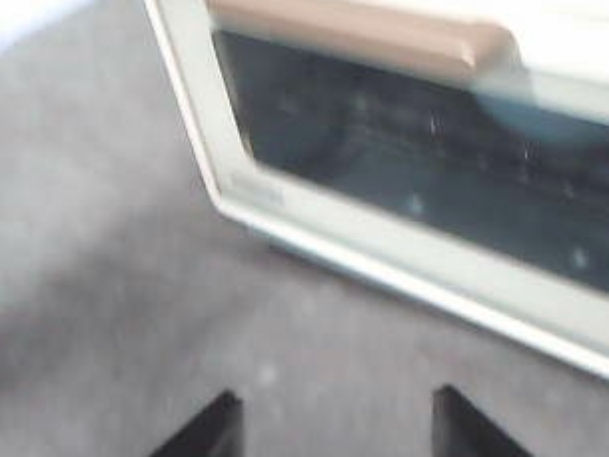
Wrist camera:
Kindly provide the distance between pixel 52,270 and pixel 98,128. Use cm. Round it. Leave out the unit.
16
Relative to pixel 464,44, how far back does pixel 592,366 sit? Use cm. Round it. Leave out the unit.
9
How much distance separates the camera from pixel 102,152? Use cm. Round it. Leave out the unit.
67
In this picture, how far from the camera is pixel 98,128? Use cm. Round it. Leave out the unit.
70
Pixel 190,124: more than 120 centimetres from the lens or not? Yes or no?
no
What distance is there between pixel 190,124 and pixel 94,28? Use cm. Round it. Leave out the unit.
39
